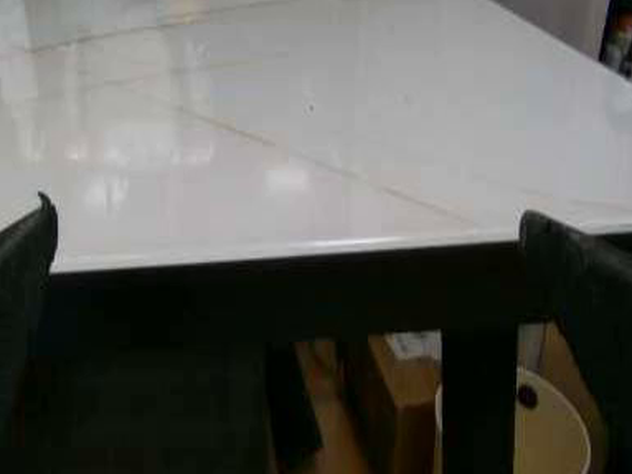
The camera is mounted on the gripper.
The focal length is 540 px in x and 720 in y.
depth at the surface at (287, 56) (centimeters): 41.8
viewer distance to the surface at (631, 151) (centimeters): 30.0
depth of the surface at (393, 397) (centimeters): 103.9
